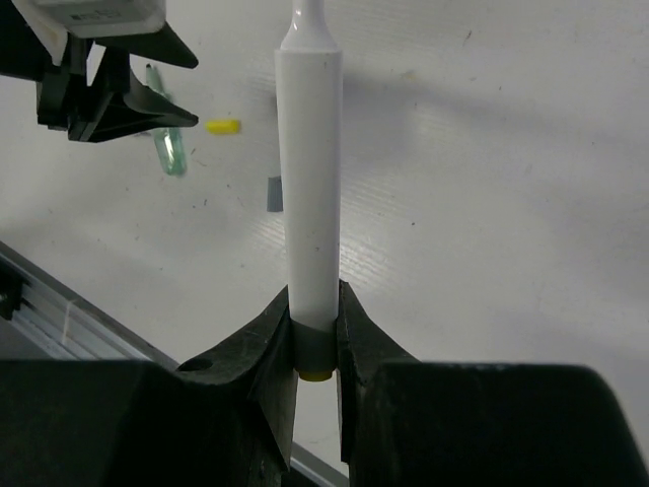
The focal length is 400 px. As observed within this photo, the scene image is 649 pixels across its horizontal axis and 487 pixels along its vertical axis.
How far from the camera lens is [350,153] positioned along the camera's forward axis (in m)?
0.324

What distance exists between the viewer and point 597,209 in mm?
255

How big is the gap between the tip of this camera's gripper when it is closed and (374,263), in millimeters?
180

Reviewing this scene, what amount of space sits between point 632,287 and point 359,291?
188 mm

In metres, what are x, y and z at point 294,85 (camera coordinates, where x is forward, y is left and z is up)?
(0.078, 0.007, 0.030)

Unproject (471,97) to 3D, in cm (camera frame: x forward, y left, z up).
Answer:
(28.1, -9.9, 10.2)

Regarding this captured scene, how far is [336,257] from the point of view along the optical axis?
0.101 meters

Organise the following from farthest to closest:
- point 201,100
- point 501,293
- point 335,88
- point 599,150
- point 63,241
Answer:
1. point 63,241
2. point 201,100
3. point 501,293
4. point 599,150
5. point 335,88

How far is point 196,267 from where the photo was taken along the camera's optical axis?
0.409 metres

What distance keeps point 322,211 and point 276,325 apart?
0.031m

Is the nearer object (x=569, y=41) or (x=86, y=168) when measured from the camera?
(x=569, y=41)

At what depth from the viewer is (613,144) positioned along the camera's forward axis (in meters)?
0.248

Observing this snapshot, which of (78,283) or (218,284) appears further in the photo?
(78,283)

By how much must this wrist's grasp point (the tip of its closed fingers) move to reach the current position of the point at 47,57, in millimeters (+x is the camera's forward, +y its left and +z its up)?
(46, 136, 110)

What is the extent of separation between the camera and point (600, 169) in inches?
9.93

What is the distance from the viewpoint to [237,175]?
0.375m

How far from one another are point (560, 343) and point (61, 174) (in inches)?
22.22

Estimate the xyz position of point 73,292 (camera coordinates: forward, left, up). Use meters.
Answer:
(0.505, 0.331, -0.065)

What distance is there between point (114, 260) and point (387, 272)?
13.10 inches

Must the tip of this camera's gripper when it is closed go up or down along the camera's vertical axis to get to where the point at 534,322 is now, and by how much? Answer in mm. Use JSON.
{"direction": "down", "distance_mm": 38}

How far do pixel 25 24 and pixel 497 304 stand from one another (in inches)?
12.58

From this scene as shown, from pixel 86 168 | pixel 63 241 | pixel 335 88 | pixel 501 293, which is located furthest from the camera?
pixel 63 241

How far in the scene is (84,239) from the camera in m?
0.485

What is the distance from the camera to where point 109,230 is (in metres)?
0.463

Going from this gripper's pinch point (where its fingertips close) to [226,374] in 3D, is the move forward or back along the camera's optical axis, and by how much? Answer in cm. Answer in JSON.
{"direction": "back", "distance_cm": 8.3}

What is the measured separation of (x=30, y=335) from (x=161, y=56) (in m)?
0.475

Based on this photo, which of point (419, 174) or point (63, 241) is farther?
point (63, 241)
